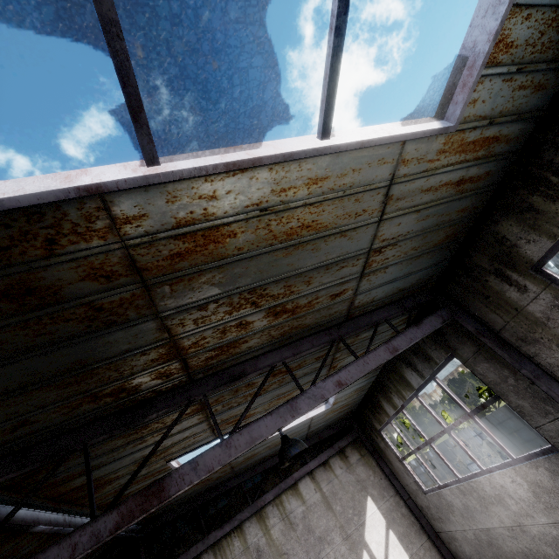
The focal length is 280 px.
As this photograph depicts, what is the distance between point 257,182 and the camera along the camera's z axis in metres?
2.38

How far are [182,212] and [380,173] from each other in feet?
6.66

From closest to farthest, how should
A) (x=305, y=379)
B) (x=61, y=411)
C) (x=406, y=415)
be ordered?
(x=61, y=411) < (x=305, y=379) < (x=406, y=415)

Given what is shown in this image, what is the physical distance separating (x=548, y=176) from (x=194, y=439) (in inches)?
286

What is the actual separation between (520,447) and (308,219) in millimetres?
33037

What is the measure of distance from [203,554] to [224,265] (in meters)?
10.4

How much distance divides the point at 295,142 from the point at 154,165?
1.16m

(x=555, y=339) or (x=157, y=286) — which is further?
(x=555, y=339)

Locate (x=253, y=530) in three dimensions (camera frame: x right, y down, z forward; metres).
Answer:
(-0.82, 8.01, 8.91)

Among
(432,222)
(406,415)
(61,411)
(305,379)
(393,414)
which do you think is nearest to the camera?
(61,411)

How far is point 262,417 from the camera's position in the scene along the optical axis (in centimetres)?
383

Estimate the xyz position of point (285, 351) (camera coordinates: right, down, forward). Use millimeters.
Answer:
(92, 1168, 4531)

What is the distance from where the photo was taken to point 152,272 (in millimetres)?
2545

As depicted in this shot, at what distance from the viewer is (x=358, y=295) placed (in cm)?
454

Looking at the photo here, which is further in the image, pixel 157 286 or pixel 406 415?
pixel 406 415

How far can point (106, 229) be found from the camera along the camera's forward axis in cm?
210

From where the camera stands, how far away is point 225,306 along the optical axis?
130 inches

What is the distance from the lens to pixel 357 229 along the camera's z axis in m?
3.38

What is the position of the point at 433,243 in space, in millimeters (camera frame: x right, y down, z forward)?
(2439, -573, 4422)

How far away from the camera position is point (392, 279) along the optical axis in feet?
15.3

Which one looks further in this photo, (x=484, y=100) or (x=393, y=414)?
(x=393, y=414)

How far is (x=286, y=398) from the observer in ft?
21.3

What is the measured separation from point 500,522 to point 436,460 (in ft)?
117
